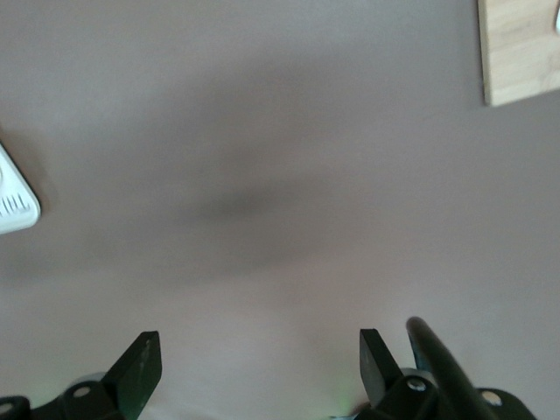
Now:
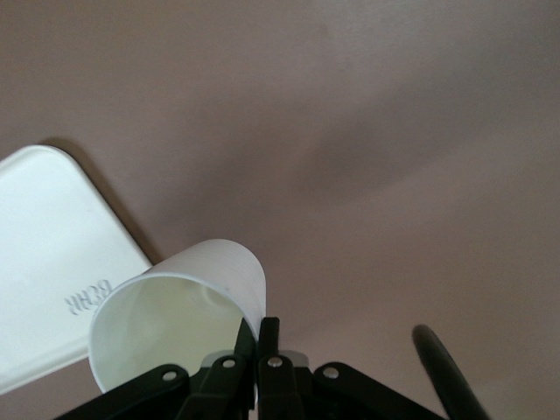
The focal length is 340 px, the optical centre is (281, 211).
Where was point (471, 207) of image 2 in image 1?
[268, 180]
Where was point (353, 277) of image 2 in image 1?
[181, 217]
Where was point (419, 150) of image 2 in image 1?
[228, 128]
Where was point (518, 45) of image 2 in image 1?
[301, 63]
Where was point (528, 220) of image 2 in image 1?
[311, 199]
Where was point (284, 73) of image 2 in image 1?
[125, 46]
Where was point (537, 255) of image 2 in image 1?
[318, 228]
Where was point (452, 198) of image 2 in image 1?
[254, 170]
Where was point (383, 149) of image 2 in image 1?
[201, 121]
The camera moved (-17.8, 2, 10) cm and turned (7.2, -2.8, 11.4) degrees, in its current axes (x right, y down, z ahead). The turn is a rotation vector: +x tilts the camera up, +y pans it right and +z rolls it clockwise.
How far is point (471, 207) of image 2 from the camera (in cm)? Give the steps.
Same point in image 1: (268, 180)
Lens distortion: small
Without the rotation = (268, 180) rotated by (-7.2, 2.8, -11.4) degrees = (283, 224)
Disparity in x = 283 - 471 = -188 px
Pixels from centre = 283 - 281 = 2 px
Depth = (focal length · move right - pixels from centre · move ahead) / disparity = (340 · (-17.8) - 2 · 10) / (-188) = (-6052 - 20) / (-188) = -6072 / (-188) = 32.3 cm
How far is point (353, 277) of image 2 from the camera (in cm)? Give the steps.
Same point in image 1: (181, 217)
Lens distortion: small
Without the rotation = (181, 217) rotated by (-7.2, 2.8, -11.4) degrees = (205, 278)
Disparity in x = 205 - 353 = -148 px
Pixels from centre = 205 - 281 = -76 px
Depth = (focal length · move right - pixels from centre · move ahead) / disparity = (340 · (-17.8) - (-76) · 10) / (-148) = (-6052 - (-760)) / (-148) = -5292 / (-148) = 35.8 cm
